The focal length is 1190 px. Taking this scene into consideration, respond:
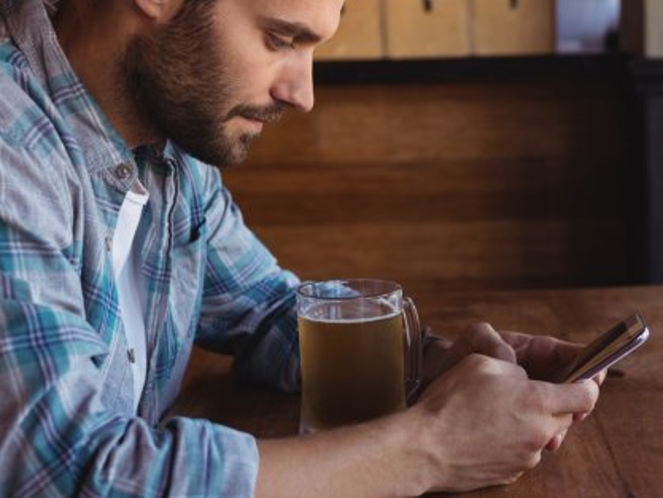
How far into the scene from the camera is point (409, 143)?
106 inches

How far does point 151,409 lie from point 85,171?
1.01 feet

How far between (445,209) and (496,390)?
1772 millimetres

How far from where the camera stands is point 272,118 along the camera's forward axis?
1.23m

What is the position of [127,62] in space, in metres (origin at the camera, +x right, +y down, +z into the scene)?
(-0.20, -0.18, 1.17)

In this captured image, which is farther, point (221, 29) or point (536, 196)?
point (536, 196)

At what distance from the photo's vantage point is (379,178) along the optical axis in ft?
8.91

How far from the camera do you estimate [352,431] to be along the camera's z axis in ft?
3.05

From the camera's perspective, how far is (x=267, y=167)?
2.72 meters

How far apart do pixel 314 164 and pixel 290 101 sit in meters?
1.52

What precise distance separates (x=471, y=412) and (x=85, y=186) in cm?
38

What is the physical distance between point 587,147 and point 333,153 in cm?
58

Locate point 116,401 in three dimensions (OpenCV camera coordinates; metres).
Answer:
(-0.19, 0.13, 1.07)

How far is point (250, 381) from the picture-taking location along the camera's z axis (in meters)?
1.28

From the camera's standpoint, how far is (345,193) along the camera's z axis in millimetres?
2727

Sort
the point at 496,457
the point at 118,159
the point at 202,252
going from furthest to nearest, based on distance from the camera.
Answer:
1. the point at 202,252
2. the point at 118,159
3. the point at 496,457

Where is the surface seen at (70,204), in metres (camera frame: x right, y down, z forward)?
(-0.22, -0.04, 1.01)

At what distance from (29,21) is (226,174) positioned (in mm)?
1623

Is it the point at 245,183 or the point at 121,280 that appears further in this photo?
the point at 245,183

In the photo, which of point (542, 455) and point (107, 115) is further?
point (107, 115)

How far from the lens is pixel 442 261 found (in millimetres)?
2748

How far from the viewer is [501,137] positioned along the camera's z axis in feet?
8.82

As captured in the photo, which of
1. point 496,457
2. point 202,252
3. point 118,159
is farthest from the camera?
point 202,252
